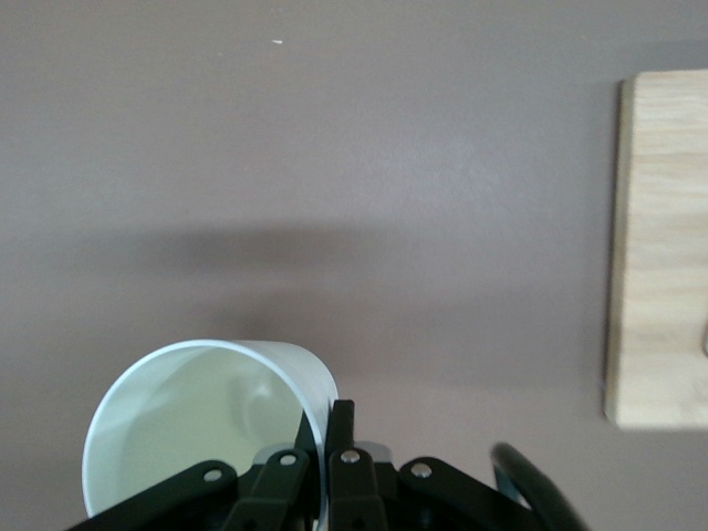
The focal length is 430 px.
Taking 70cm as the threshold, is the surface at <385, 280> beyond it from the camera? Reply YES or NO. NO
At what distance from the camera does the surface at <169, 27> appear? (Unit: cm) Its depth is about 28.1cm.
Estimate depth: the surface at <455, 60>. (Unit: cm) Maybe 28.0cm.
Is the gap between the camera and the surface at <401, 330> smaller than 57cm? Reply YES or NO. YES
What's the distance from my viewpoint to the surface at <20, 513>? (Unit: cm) Estimated at 32.9cm.
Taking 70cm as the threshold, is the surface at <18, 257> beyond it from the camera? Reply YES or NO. NO
